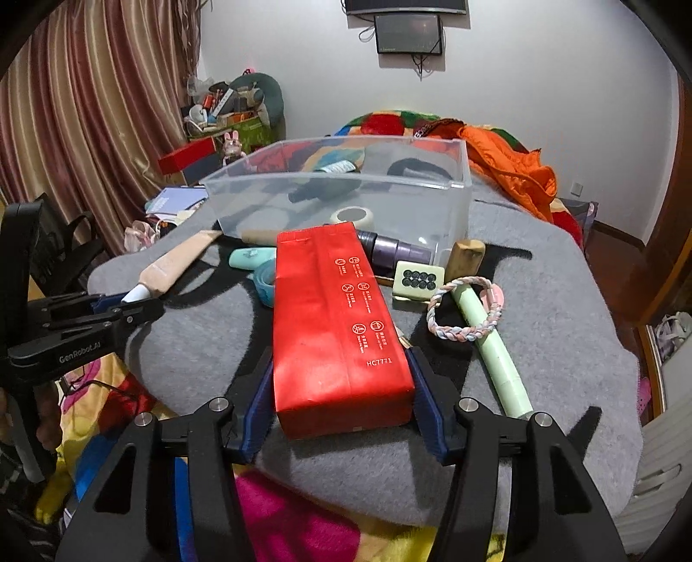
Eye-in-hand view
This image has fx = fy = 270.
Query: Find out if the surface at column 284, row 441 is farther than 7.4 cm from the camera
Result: yes
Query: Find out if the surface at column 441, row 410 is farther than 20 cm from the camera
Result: no
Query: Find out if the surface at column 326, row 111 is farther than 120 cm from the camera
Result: yes
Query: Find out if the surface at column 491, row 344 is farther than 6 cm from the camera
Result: yes
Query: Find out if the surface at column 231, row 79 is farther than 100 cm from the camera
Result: yes
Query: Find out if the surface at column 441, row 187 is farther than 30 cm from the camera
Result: no
